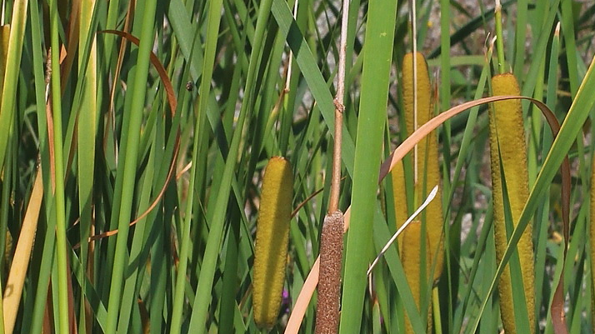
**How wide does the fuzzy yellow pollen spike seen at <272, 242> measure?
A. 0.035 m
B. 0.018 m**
B

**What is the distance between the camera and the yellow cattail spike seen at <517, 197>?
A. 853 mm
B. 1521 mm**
A

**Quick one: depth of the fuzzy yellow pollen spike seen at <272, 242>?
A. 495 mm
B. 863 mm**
B

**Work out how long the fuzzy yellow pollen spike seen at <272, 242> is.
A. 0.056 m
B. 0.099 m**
B

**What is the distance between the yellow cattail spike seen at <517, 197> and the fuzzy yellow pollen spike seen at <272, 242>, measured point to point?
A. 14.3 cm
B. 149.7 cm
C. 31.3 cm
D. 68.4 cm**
A

